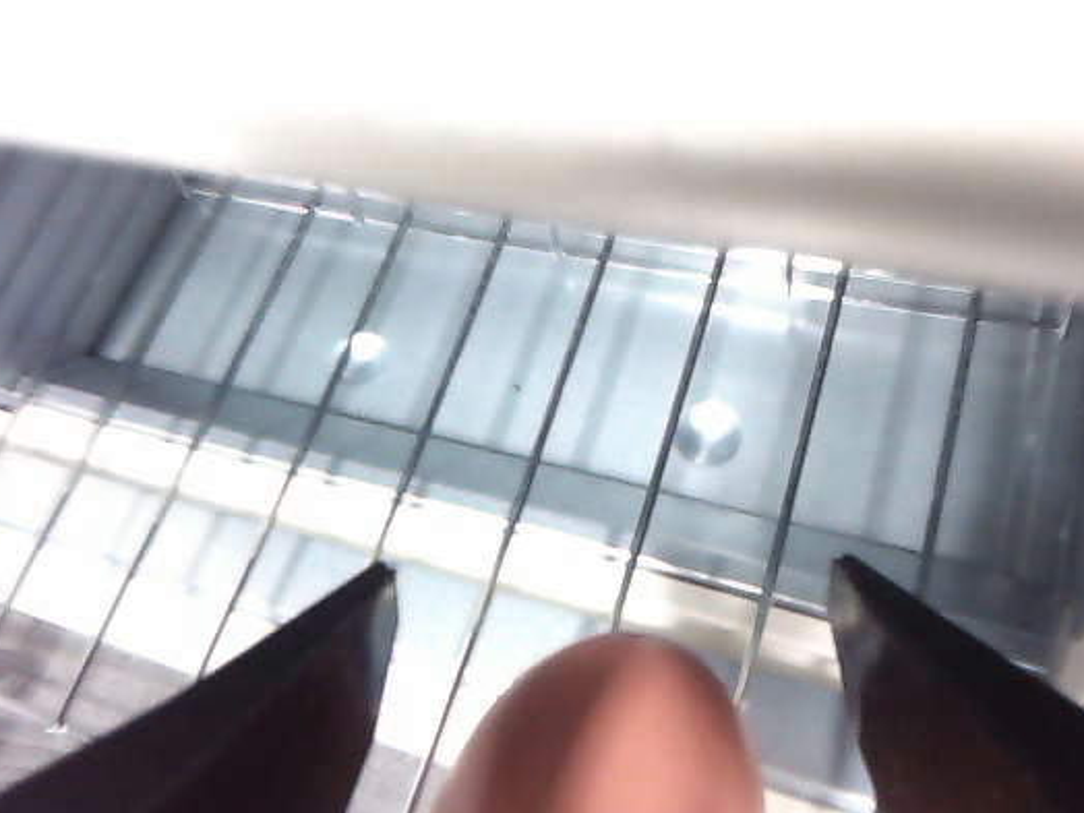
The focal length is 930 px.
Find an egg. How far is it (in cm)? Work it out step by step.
Pixel: (596, 764)
Edge pixels: (462, 748), (749, 748)
Size in pixels = 749 - 462 = 287 px
Actual size ≈ 4.3 cm
Distance = focal length · actual size / size in pixels = 930 · 4.3 / 287 = 13.9 cm
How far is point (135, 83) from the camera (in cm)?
7.1
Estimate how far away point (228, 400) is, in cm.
25.4
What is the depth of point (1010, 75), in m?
0.05
